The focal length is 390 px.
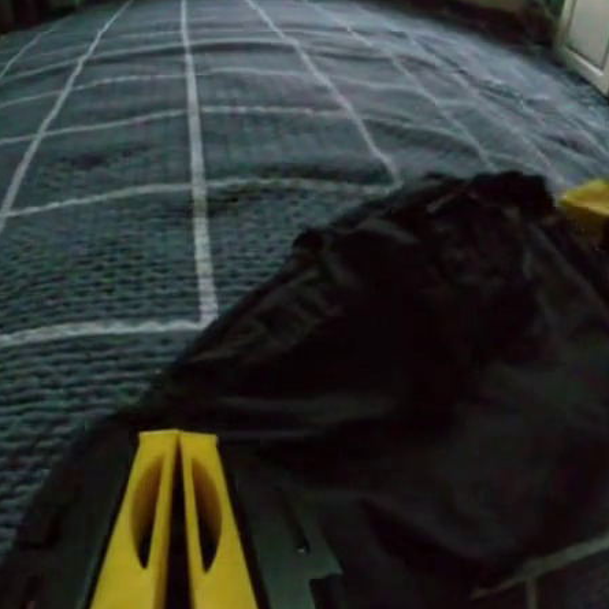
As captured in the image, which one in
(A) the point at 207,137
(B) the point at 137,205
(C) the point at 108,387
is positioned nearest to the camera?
(C) the point at 108,387

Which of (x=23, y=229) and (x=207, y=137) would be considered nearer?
(x=23, y=229)

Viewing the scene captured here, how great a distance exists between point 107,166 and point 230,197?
13.5 cm

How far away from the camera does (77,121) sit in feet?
1.365

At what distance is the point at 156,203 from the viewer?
317mm

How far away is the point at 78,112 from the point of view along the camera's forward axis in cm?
43.3

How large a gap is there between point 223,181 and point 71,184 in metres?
0.144

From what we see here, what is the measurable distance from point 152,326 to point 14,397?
9.8 cm

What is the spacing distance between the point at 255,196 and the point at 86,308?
172 mm

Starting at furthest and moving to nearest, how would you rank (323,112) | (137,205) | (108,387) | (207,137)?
(323,112), (207,137), (137,205), (108,387)

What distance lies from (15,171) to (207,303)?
11.41 inches

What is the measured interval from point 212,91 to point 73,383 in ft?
1.443

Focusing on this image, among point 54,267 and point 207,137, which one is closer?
point 54,267

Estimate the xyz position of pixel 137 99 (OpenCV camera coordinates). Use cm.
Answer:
(-18.9, -28.3, 46.1)

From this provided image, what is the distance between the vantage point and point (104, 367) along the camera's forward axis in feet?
0.677

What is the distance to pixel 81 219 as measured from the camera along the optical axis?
295 mm

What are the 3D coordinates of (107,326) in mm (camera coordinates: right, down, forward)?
(-123, 9, 227)

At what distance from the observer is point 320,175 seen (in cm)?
37.2

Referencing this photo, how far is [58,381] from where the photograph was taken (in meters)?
0.194

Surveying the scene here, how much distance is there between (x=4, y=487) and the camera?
5.69 inches

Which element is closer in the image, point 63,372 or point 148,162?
point 63,372

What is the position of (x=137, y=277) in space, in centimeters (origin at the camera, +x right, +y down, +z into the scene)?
(-11.4, -2.4, 25.9)

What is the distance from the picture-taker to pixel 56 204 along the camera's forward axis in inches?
12.07
